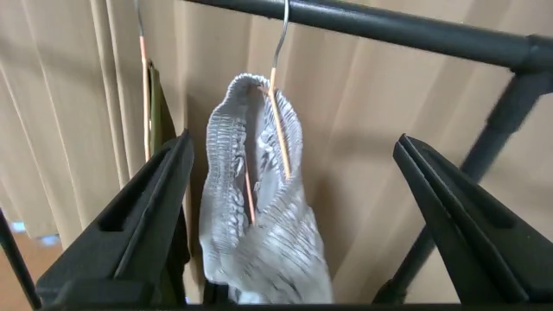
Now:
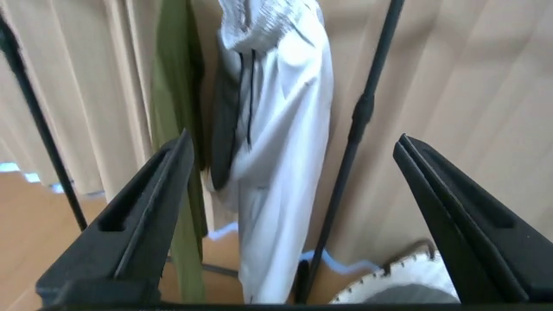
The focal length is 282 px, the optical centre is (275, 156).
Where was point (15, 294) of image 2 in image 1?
out of view
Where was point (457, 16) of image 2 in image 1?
[515, 168]
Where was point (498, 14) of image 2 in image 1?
out of view
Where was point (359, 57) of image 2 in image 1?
[385, 190]
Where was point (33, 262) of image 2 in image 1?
out of view
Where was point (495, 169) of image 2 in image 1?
out of view
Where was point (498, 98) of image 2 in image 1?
out of view
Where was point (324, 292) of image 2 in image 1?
out of view
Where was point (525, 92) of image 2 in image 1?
out of view
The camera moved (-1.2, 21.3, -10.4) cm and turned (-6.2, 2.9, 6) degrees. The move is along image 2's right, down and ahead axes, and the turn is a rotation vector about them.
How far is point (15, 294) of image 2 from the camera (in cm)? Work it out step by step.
Match in image 1: out of view, so can't triangulate
Depth by eye ≈ 88.5 cm
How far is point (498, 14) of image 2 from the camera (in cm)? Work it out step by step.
Match in image 1: out of view, so can't triangulate
Depth by eye ≈ 54.4 cm
